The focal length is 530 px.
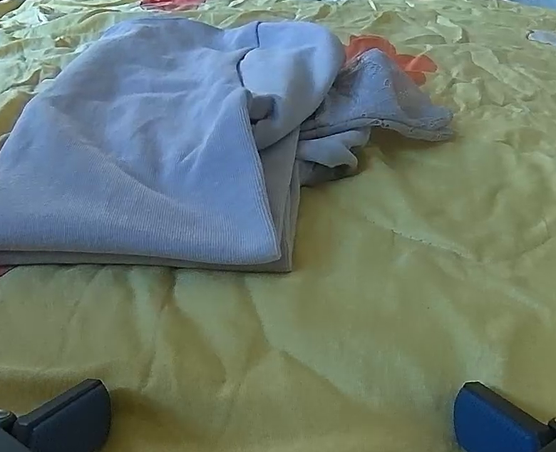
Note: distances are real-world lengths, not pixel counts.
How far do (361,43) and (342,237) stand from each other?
253 millimetres

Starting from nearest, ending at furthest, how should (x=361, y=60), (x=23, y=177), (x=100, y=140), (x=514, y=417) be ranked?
(x=514, y=417) → (x=23, y=177) → (x=100, y=140) → (x=361, y=60)

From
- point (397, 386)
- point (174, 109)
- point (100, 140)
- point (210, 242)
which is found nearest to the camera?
point (397, 386)

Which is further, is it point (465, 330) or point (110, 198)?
point (110, 198)

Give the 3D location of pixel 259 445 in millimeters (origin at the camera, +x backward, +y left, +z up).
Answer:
(-129, 5, -56)

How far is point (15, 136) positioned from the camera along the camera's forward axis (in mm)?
234

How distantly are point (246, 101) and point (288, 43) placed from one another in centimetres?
11.8

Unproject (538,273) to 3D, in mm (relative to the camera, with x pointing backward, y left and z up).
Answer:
(-185, -99, -17)

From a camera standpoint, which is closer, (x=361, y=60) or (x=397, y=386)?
(x=397, y=386)

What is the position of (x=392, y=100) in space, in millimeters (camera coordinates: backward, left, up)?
(-256, -57, 63)

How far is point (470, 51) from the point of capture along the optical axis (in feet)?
1.393

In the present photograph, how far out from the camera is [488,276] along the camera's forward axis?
18.3 cm

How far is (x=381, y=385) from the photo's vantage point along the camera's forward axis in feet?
0.474

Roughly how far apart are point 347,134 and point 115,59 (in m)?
0.155

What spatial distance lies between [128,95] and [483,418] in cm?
23.9

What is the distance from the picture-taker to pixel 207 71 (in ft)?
0.970

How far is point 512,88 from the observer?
1.162 feet

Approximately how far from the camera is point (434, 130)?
0.272 m

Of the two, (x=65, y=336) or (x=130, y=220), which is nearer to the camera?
(x=65, y=336)

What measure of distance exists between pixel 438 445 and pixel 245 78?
0.205 meters

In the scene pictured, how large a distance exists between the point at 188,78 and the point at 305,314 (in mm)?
175

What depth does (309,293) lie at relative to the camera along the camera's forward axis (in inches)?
6.96

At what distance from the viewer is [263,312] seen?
17.0 cm
